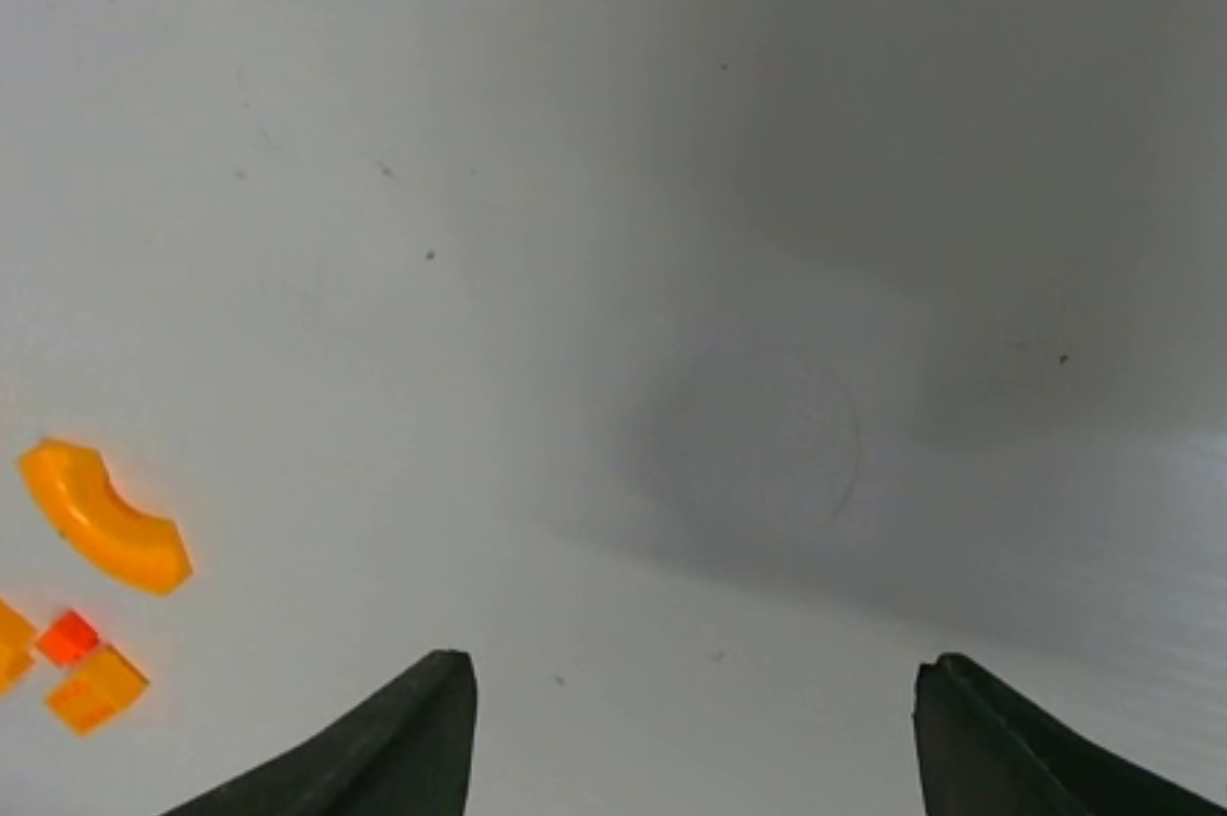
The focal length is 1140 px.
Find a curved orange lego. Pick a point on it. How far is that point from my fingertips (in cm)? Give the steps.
Where the fingertips would meet: at (692, 673), depth ~ 14.9 cm
Curved orange lego: at (133, 544), depth ~ 25.9 cm
Forward = object depth - fingertip depth = 25.9 - 14.9 = 11.0 cm
Right of the fingertips ~ -13.1 cm
Down from the fingertips ~ -1.3 cm
Distance = sqrt(forward**2 + right**2 + down**2) = sqrt(11.0**2 + (-13.1)**2 + (-1.3)**2) = 17.2 cm
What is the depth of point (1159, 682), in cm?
18.0
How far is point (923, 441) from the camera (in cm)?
17.1
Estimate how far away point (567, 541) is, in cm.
21.2
